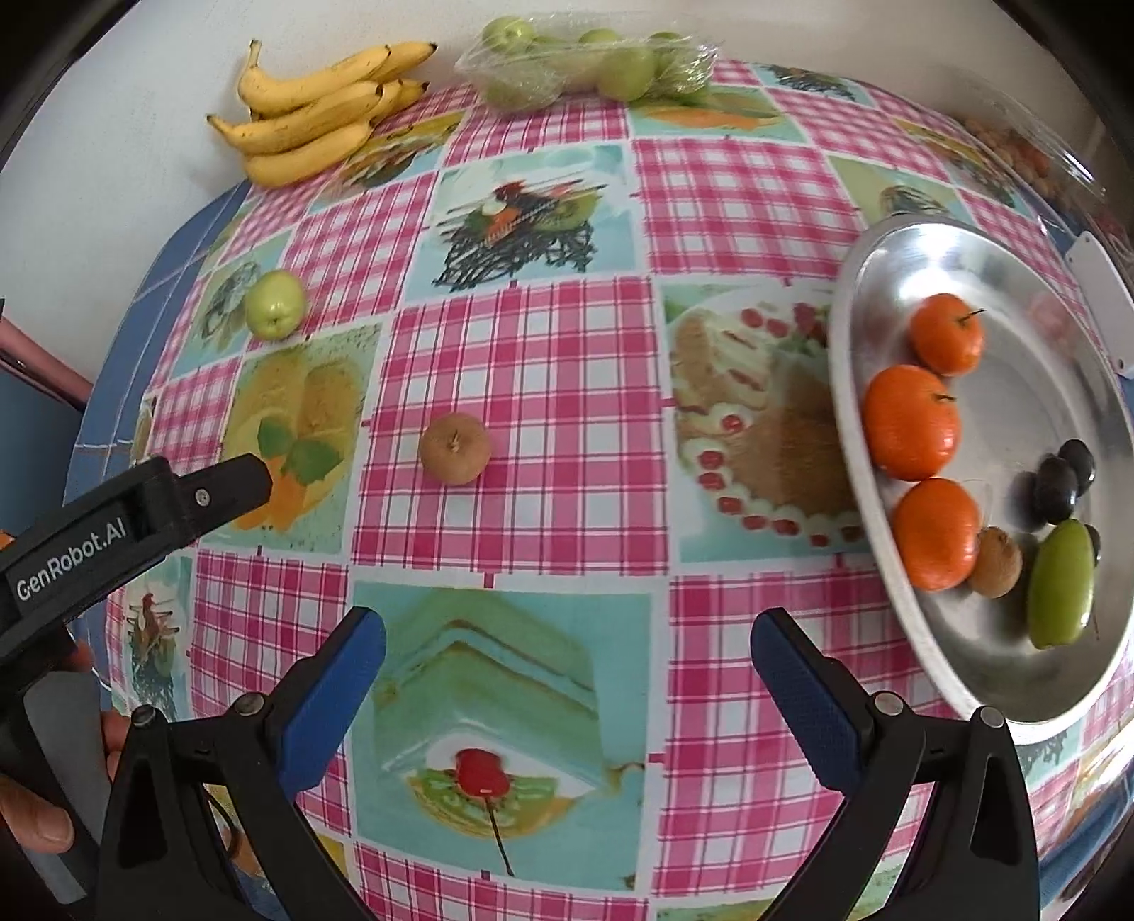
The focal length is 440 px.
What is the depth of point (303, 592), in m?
0.162
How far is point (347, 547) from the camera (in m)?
0.163
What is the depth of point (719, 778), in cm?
11.5
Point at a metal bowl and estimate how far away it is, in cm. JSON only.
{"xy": [879, 289], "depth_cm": 13.3}
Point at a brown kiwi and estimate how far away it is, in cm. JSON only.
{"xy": [454, 449], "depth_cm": 14.2}
